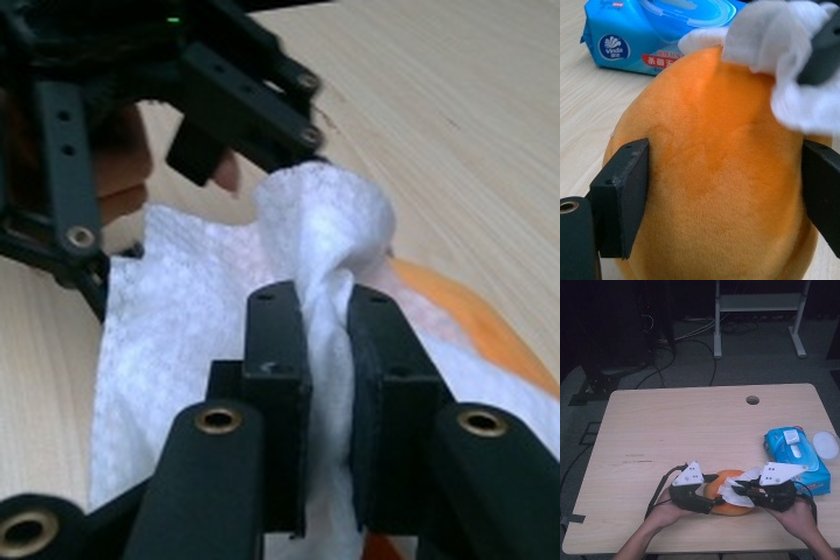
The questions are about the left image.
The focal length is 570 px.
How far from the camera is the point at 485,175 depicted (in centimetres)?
35.6

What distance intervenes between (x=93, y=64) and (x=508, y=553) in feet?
0.486

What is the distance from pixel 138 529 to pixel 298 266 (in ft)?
0.243

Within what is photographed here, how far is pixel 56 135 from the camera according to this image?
0.138m

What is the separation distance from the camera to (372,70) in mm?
450

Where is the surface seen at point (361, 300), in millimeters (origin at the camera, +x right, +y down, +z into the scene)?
(14, 4, 101)

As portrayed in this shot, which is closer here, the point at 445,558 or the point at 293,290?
the point at 445,558

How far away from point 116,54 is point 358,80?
1.031 feet

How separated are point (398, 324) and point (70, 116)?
101 mm

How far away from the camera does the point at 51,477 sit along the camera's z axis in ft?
0.673

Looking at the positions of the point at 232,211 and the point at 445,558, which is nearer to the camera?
the point at 445,558

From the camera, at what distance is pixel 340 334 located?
94mm

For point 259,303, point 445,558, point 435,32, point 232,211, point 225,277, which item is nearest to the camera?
point 445,558

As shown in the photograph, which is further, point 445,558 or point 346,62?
point 346,62

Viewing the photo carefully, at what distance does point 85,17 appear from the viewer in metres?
0.153

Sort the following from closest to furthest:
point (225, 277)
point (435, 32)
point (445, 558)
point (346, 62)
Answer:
point (445, 558), point (225, 277), point (346, 62), point (435, 32)

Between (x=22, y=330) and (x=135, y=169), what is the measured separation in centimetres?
10.4

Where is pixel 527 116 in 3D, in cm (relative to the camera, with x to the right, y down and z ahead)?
(17.4, -11.5, 41.0)

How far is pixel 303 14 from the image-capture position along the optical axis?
52.3cm

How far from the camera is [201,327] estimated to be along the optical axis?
0.117 m

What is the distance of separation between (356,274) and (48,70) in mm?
94

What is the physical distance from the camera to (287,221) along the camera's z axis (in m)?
0.140

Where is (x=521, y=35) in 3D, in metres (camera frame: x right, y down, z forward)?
(0.214, -0.217, 0.515)
